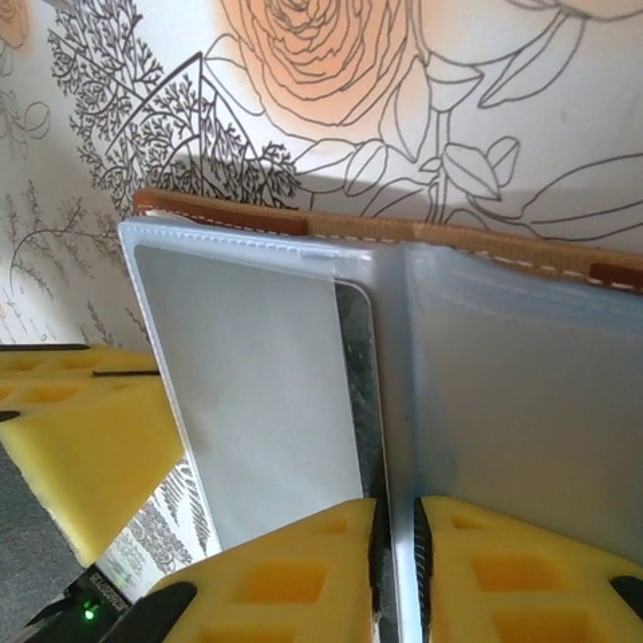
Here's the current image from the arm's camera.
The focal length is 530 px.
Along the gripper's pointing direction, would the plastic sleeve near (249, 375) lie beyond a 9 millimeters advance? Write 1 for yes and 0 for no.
1

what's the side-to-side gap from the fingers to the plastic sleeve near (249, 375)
Left by 30 millimeters

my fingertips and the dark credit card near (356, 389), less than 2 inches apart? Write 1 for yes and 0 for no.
1

